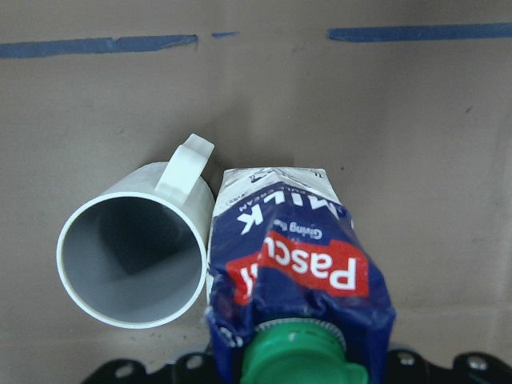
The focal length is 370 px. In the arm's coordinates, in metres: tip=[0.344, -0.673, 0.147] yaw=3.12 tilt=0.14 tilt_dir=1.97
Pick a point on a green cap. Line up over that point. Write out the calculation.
Green cap: pixel (296, 352)
Going straight down, the gripper lands at: (263, 223)
Offset right in the picture: about -0.003 m
Offset up in the picture: about 0.024 m (measured in the arm's xy plane; from this camera angle, the point appears below the landing spot)
Picture right, in the arm's axes = (cos(yaw), sin(yaw)) = (cos(3.12), sin(3.12)) = (-1.000, 0.022)
Picture up, in the arm's axes = (-sin(yaw), cos(yaw)) = (-0.022, -1.000)
Move = offset right * picture right + offset up * picture up = -0.003 * (-1.000, 0.022) + 0.024 * (-0.022, -1.000) = (0.002, -0.024) m
New position = tip + move = (0.344, -0.673) + (0.002, -0.024) = (0.346, -0.697) m
Length of the move = sqrt(0.002^2 + (-0.024)^2) = 0.024 m
Already lined up (within 0.02 m)? 0.024 >= 0.02, so no
